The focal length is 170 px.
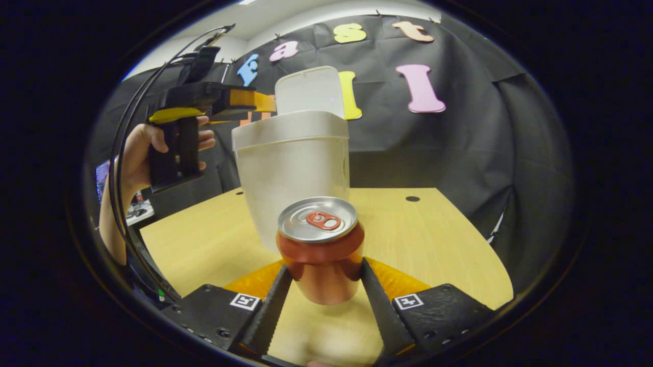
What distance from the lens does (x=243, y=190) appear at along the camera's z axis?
11.65 inches

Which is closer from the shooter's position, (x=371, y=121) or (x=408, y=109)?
(x=408, y=109)

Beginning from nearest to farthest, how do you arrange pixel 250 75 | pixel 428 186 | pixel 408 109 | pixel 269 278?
pixel 269 278, pixel 408 109, pixel 428 186, pixel 250 75

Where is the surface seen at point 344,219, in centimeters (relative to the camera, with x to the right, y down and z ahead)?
(1.1, 2.2, 10.3)

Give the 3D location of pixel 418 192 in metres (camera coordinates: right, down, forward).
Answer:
(0.360, 0.014, 0.578)

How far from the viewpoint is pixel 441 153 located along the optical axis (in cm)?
53.4

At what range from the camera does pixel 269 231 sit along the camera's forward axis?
0.300m

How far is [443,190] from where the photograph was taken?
58.4cm

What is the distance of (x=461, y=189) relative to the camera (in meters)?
0.540

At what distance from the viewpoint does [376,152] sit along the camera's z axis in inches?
25.60

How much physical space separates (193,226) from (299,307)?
548 mm

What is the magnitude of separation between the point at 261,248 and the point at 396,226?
33.3cm

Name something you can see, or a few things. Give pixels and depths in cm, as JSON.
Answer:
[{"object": "light wooden table", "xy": [433, 239], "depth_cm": 28.7}, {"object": "red pop can", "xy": [320, 255], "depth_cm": 9.0}, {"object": "bin", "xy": [293, 173], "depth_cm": 23.8}]

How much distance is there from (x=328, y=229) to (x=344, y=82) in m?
0.787

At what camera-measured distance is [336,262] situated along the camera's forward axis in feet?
0.299

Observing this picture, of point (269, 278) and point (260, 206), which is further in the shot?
point (260, 206)

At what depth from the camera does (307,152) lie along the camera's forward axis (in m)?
0.224

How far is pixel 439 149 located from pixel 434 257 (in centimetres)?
51.2
